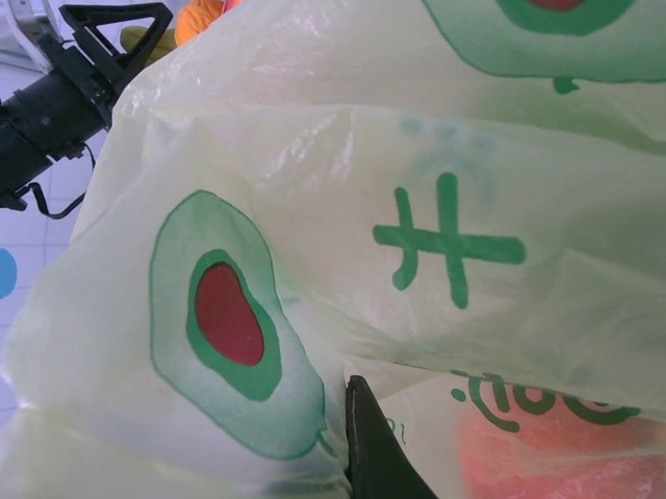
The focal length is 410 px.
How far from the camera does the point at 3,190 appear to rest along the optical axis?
12.75 inches

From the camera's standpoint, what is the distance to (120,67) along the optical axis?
31.5cm

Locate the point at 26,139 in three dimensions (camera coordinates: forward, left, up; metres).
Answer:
(0.320, 0.247, 0.088)

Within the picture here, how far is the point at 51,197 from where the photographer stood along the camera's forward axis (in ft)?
2.338

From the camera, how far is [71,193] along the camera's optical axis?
0.732 metres

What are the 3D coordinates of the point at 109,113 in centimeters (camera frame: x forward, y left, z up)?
(33.6, 18.9, 11.4)

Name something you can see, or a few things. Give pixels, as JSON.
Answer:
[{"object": "green hash-like cross", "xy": [447, 251]}]

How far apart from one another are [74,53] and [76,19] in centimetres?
2.5

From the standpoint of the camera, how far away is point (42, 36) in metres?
0.317

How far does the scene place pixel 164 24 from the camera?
0.340 meters

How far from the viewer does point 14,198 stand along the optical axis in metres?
0.332

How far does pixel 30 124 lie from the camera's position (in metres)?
0.320
